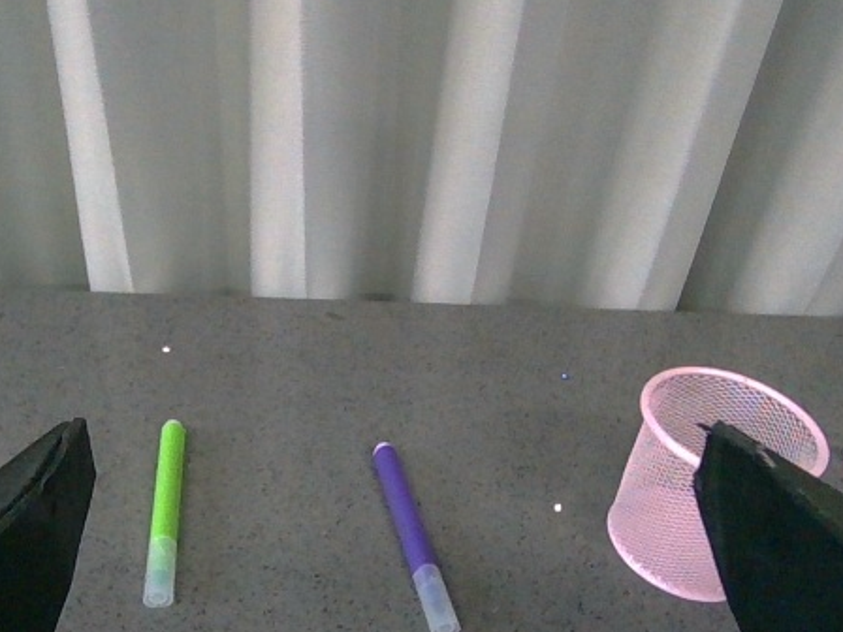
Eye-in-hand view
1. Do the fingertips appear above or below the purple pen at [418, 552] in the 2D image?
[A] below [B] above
B
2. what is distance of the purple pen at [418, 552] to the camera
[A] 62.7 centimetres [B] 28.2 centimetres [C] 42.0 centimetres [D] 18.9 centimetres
C
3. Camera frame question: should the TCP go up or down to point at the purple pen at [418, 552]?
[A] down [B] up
A
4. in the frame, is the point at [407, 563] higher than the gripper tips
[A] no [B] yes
A
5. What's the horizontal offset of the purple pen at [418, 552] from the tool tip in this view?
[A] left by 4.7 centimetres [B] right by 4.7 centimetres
B
